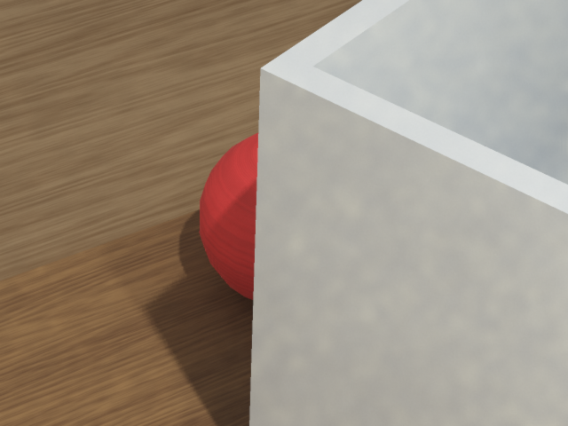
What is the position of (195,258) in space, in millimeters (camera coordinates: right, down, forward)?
(-36, 19, 693)

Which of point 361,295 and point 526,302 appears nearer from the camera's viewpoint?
point 526,302

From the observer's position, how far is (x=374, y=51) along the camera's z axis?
523mm

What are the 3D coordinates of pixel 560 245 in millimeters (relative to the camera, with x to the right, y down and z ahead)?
(73, 9, 453)

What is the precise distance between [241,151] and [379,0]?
5.39 inches

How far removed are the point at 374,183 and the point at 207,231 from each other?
0.170m

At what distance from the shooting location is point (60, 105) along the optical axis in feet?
7.756

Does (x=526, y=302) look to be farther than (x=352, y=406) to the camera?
No

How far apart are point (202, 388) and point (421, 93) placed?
0.149m

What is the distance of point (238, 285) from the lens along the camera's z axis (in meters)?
0.648

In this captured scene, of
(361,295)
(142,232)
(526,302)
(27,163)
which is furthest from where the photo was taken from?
(27,163)

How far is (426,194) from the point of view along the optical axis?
0.476m

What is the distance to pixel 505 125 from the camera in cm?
62.8

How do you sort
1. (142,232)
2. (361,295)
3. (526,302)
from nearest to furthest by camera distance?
(526,302)
(361,295)
(142,232)

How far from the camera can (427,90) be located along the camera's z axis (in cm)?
56.3

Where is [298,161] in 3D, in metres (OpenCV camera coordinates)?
(0.004, -0.015, 0.504)

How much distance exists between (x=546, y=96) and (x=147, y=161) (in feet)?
5.400

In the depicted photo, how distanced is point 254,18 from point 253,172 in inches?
76.45

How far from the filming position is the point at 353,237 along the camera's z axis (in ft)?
1.655

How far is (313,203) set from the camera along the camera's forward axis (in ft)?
1.668

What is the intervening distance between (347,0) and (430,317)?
84.15 inches

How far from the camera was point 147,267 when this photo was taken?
2.256 feet
